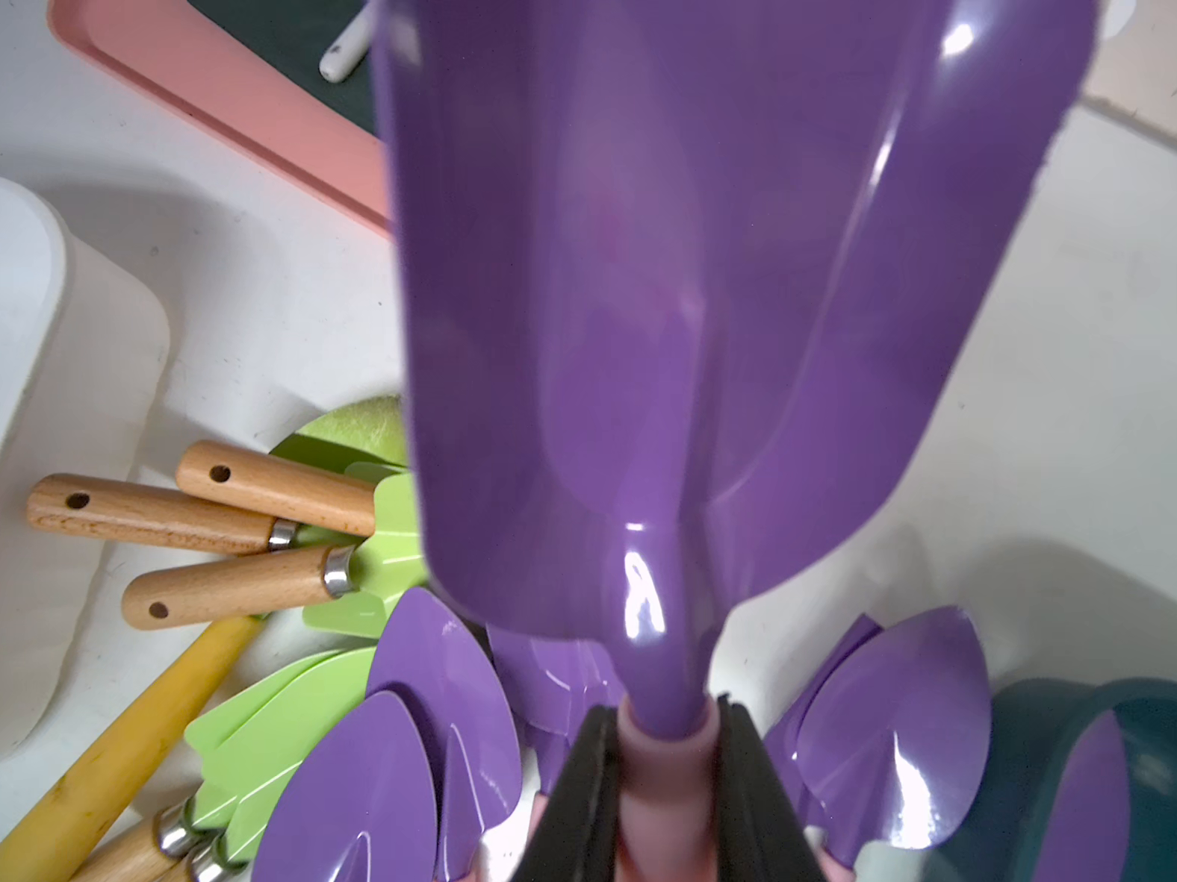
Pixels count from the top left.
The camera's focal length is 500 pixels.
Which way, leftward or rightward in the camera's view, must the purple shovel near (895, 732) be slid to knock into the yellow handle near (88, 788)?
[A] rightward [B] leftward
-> B
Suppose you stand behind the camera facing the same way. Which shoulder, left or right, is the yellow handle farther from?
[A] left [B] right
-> B
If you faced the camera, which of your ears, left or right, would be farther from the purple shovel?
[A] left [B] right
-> B
